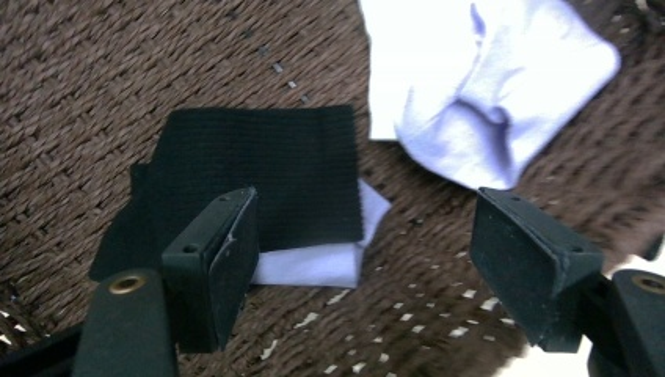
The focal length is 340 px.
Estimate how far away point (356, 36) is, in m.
0.20
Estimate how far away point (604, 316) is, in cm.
6.1
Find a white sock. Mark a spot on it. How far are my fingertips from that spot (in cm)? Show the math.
Where the fingertips would meet: at (361, 211), depth ≈ 11.4 cm
White sock: at (485, 87), depth ≈ 17.0 cm
Forward = object depth − fingertip depth = 17.0 − 11.4 = 5.6 cm
Right of the fingertips ≈ 6.7 cm
Down from the fingertips ≈ -5.8 cm
Straight-line distance = √(forward² + right² + down²) = √(5.6² + 6.7² + (-5.8)²) = 10.5 cm
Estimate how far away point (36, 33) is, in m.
0.17
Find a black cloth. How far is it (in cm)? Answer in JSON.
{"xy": [259, 172], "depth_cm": 16.8}
